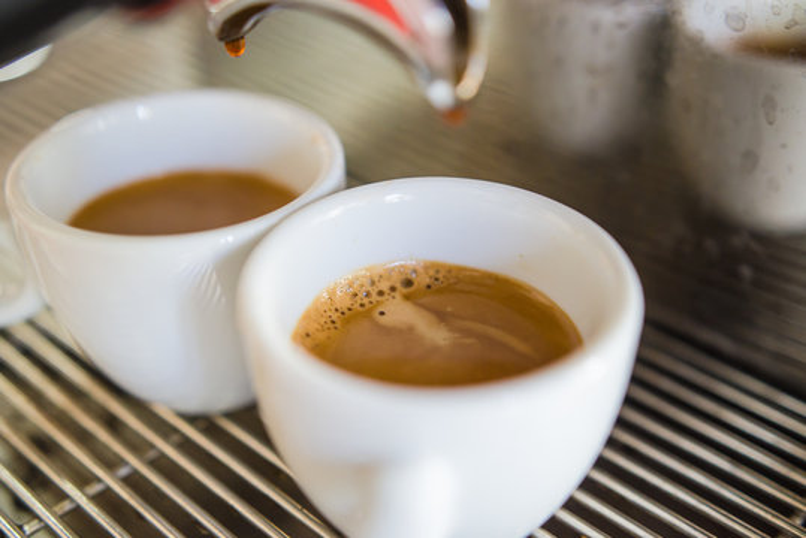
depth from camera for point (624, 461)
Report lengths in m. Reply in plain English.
It's roughly 0.241 m from the lens.
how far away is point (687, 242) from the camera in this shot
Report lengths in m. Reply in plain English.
Point (687, 242) sits about 0.273 m away.
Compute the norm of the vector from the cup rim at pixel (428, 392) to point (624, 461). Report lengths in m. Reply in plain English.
My estimate is 0.063 m.
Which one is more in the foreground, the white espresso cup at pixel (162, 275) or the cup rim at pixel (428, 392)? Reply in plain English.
The cup rim is the nearer one.
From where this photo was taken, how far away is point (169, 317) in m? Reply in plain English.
I'd estimate 0.236 m.
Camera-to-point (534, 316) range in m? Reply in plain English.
Approximately 0.233 m.
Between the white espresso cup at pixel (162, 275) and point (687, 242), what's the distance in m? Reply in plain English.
Roughly 0.114 m in a straight line.
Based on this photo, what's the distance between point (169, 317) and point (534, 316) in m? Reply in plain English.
About 0.068 m.
